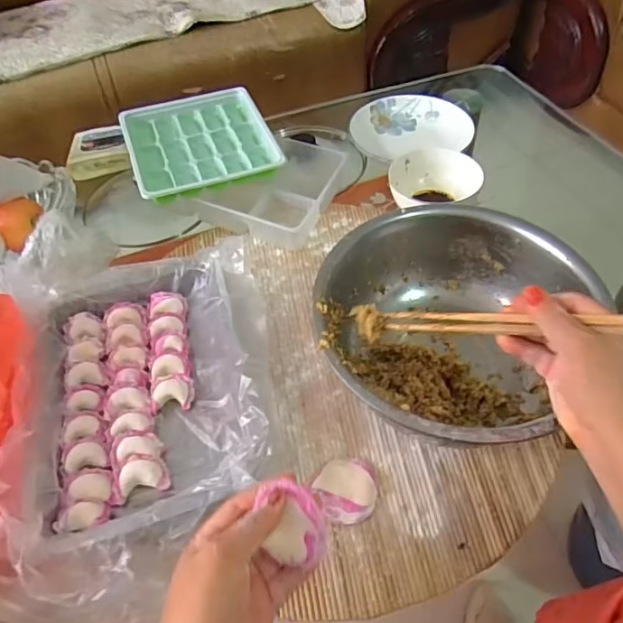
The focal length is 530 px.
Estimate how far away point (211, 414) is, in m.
0.527
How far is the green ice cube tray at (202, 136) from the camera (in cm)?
76.5
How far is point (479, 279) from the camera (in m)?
0.499
